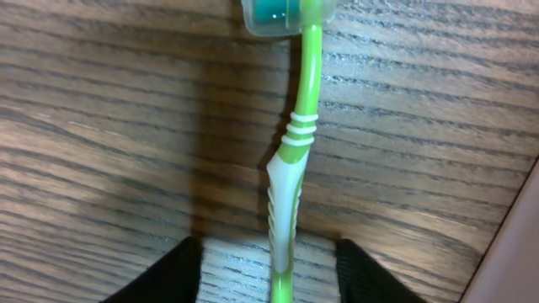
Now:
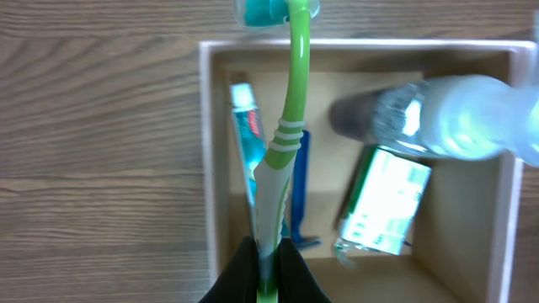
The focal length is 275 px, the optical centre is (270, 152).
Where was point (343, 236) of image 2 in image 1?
out of view
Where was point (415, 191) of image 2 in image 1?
out of view
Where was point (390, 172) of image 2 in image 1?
out of view
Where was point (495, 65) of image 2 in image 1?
out of view
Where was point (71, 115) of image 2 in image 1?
out of view
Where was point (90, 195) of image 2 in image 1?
[130, 202]
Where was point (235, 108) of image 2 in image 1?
out of view
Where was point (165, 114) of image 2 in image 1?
[419, 49]
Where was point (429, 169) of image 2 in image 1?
out of view
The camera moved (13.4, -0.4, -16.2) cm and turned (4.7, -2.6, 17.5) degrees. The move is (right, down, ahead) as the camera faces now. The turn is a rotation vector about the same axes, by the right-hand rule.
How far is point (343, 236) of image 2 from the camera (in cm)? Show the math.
In image 1: out of view, so can't triangulate
Estimated depth ≈ 24.2 cm
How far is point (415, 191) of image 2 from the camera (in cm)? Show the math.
In image 1: out of view, so can't triangulate
Estimated depth ≈ 23.7 cm
